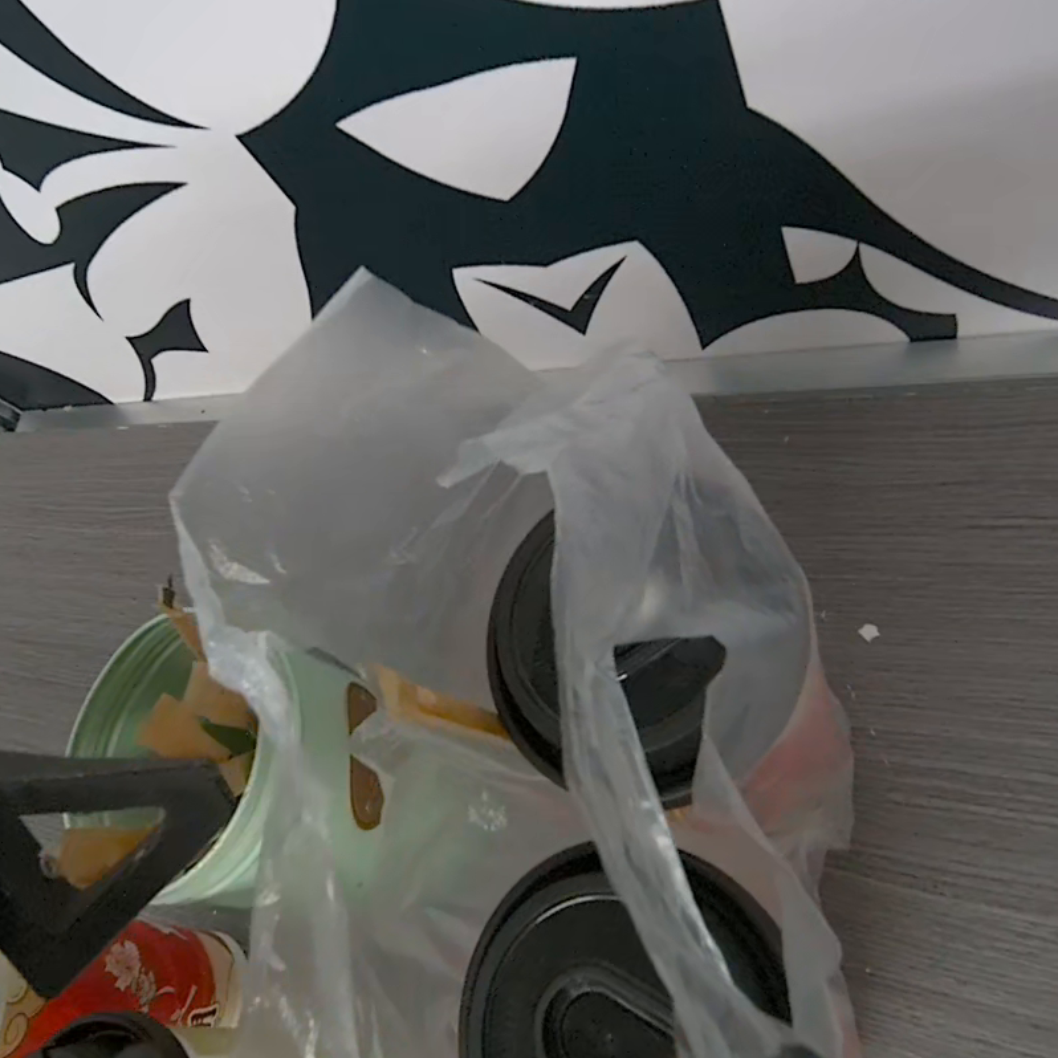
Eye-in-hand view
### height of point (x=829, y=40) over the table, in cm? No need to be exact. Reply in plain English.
Its height is 16 centimeters.

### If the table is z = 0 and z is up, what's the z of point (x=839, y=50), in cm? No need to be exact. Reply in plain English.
It's 16 centimeters up.

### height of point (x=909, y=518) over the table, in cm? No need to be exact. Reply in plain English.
Its height is 0 centimeters.

